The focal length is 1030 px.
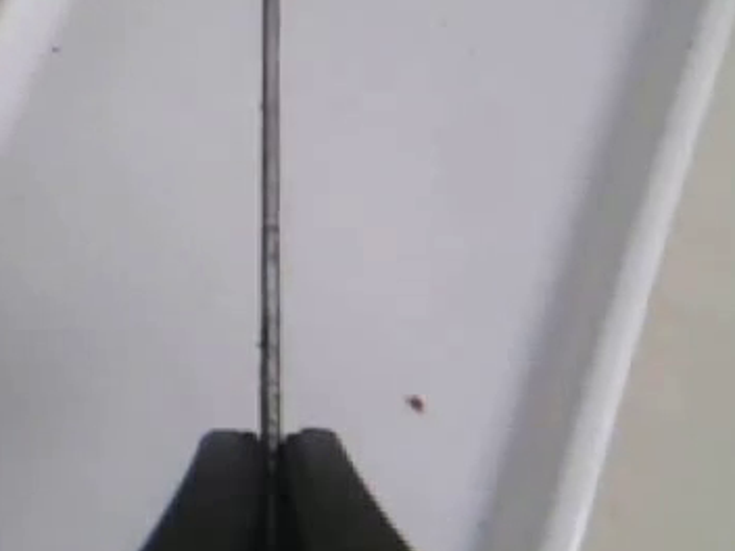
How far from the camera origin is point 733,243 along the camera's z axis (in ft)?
0.712

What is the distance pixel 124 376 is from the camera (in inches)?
9.55

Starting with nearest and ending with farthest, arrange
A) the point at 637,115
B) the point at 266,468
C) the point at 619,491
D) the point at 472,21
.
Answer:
1. the point at 266,468
2. the point at 619,491
3. the point at 637,115
4. the point at 472,21

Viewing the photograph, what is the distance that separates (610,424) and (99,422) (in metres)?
0.115

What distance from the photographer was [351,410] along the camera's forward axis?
0.225m

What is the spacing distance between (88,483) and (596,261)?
0.123 m

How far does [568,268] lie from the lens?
0.730ft

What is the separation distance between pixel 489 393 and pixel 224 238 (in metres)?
0.074

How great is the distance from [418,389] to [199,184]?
7.8 centimetres

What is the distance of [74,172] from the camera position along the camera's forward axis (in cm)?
26.8

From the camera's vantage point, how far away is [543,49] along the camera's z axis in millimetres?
241

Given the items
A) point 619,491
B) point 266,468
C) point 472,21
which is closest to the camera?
point 266,468

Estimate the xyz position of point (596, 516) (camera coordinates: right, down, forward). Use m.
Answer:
(0.043, 0.046, 0.207)

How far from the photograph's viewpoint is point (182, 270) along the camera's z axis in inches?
9.76

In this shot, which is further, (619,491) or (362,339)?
(362,339)

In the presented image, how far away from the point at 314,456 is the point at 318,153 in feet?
0.494

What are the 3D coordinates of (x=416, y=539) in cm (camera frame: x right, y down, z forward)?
(0.9, 5.3, 21.3)

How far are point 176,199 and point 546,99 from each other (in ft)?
0.304

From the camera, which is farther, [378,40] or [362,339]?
[378,40]

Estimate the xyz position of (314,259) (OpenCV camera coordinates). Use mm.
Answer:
(-12, -4, 239)

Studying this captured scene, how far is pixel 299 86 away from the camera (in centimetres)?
25.7

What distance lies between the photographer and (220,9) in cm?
27.2
